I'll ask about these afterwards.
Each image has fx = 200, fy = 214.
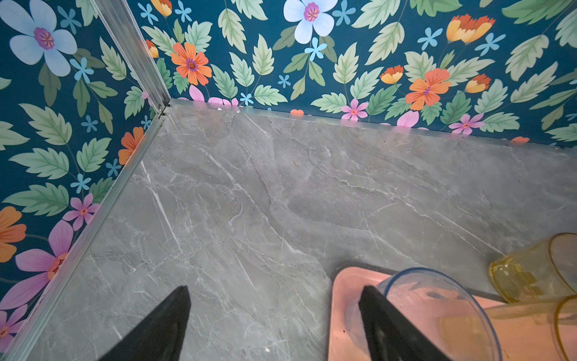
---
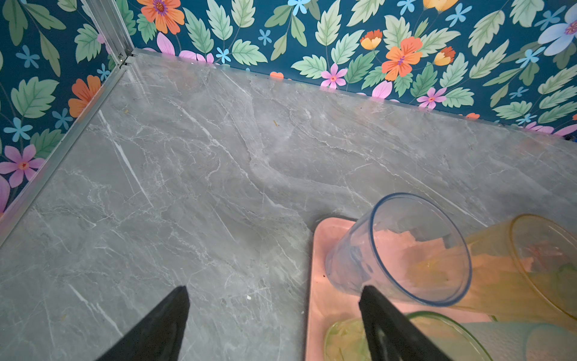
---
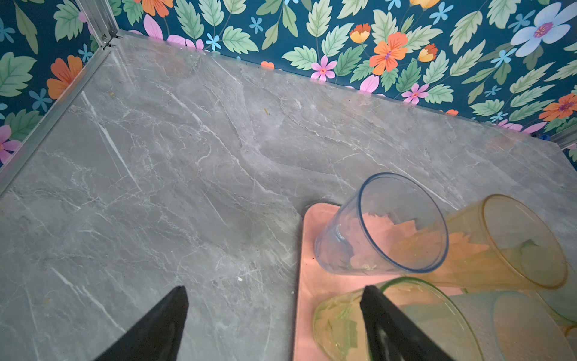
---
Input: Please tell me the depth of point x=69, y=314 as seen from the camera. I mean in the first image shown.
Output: Depth: 27.6 cm.
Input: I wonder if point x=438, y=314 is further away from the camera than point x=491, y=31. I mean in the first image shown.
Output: No.
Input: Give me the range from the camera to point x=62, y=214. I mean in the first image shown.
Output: Point x=62, y=214 sits about 34.7 cm away.
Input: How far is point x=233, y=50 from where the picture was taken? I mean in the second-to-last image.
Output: Close to 44.4 cm.
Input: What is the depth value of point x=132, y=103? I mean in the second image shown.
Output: The camera is 36.5 cm from point x=132, y=103.
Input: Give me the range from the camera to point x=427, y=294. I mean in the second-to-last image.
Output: 16.3 cm from the camera.
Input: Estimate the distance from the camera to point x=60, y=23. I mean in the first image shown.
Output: Somewhere near 31.1 cm.
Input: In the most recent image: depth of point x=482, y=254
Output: Depth: 19.2 cm.
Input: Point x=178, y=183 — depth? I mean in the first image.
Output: The depth is 38.0 cm.
